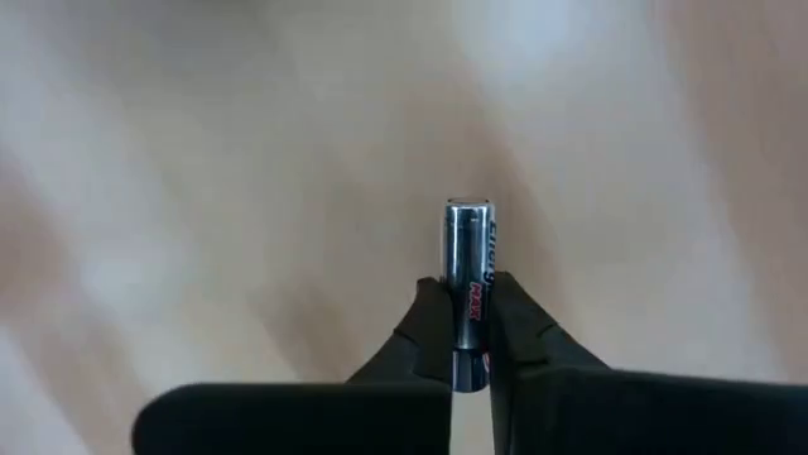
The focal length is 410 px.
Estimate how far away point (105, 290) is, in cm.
13.2
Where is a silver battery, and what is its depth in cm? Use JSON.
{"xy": [469, 264], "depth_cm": 9.7}
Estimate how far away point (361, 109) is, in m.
0.110
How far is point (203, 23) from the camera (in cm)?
11.0
